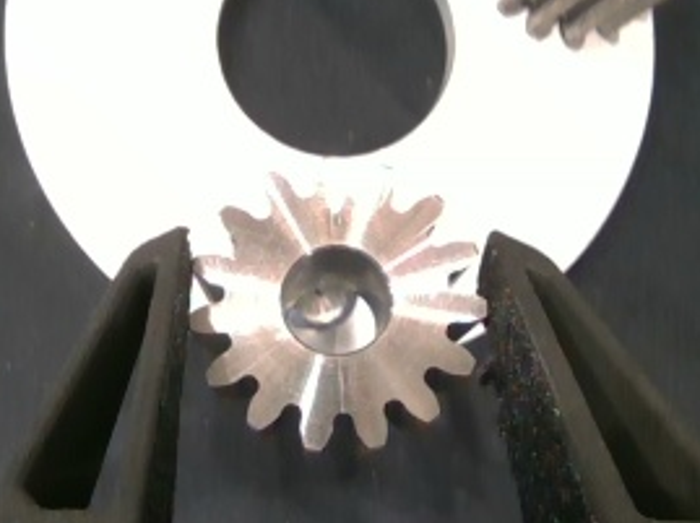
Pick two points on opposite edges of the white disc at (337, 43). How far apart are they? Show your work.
Real size ≈ 13.3 cm
Edge pixels: (6, 49), (651, 38)
Size in pixels = √((651 − 6)² + (49 − 38)²) = 645 px
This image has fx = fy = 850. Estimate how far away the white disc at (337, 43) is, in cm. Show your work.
Distance from the camera = focal length × real size ÷ size in pixels = 850 × 13.3 ÷ 645 = 17.5 cm
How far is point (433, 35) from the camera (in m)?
0.181
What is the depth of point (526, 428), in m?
0.103
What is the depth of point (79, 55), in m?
0.171
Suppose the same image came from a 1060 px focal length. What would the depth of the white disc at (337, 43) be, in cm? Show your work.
Distance from the camera = focal length × real size ÷ size in pixels = 1060 × 13.3 ÷ 645 = 21.9 cm
